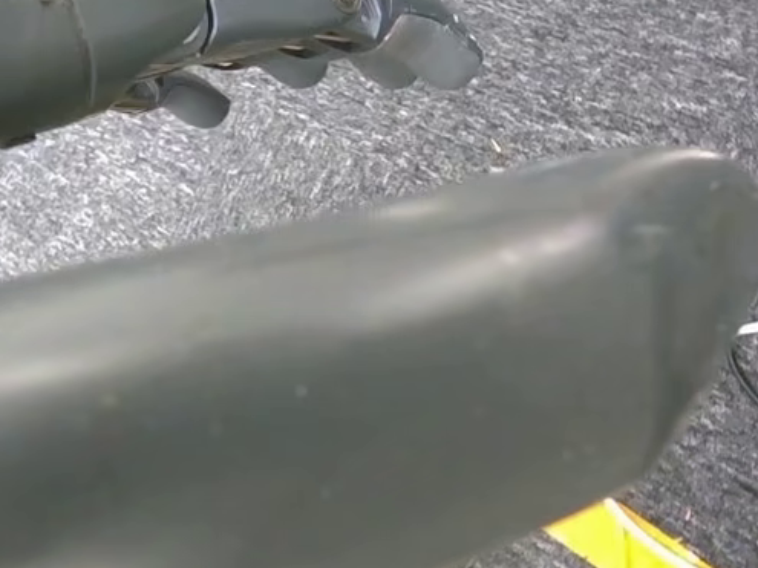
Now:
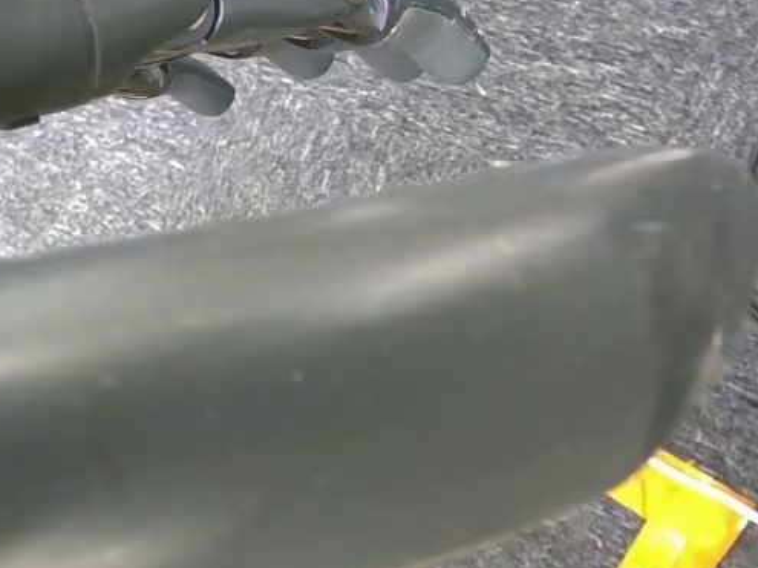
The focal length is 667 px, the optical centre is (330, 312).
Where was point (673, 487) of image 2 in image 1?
[658, 563]
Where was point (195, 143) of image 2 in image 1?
[206, 169]
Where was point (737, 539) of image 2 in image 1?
out of view
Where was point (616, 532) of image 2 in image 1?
out of view
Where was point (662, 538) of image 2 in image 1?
out of view
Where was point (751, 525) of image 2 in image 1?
out of view
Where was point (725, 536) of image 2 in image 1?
out of view
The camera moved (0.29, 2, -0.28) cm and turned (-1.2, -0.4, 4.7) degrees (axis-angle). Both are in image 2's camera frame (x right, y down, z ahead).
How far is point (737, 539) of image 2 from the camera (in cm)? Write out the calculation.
Match in image 1: out of view, so can't triangulate
Depth: about 38.9 cm
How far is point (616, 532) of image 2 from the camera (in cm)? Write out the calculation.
Match in image 1: out of view, so can't triangulate
Depth: about 41.7 cm
